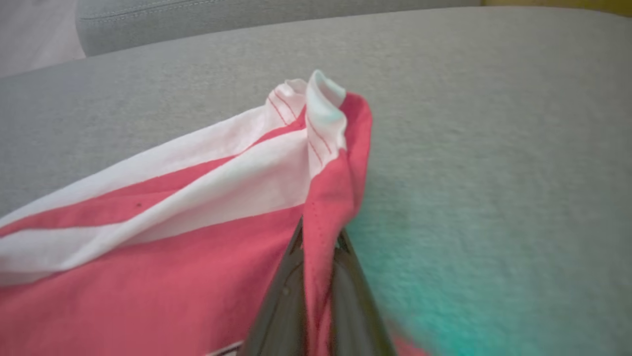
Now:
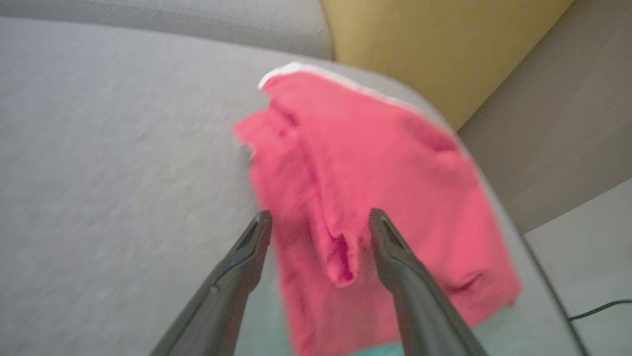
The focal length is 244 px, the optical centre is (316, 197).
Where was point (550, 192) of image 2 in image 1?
out of view
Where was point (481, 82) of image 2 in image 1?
out of view
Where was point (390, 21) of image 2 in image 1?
out of view
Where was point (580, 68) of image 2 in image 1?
out of view
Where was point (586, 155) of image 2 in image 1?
out of view
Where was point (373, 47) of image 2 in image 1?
out of view
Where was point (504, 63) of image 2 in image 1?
out of view
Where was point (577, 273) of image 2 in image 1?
out of view
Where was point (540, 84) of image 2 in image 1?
out of view
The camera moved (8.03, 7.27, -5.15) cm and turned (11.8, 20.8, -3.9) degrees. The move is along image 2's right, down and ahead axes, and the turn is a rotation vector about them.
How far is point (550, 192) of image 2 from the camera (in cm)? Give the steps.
In image 1: out of view, so can't triangulate
Estimated depth ~ 45.9 cm
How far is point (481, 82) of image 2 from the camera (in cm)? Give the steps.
In image 1: out of view, so can't triangulate
Estimated depth ~ 43.4 cm
